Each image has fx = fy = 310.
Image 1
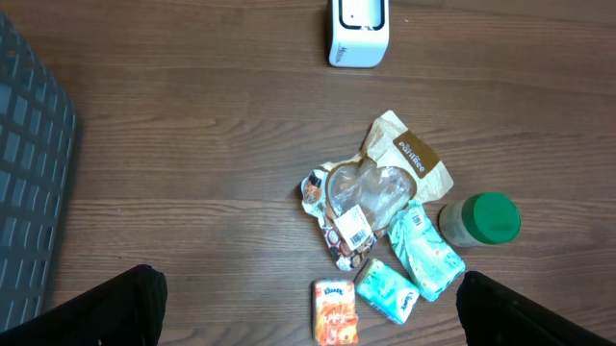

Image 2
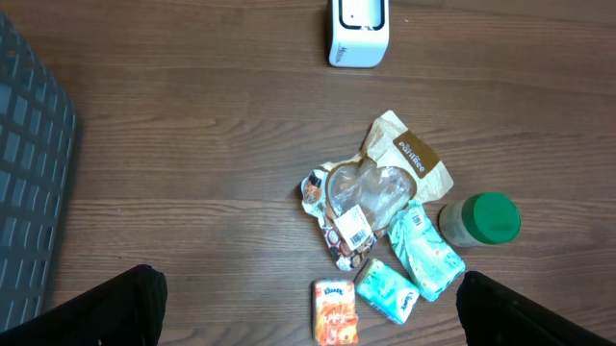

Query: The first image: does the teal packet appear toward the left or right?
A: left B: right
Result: B
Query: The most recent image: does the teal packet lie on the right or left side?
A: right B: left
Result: A
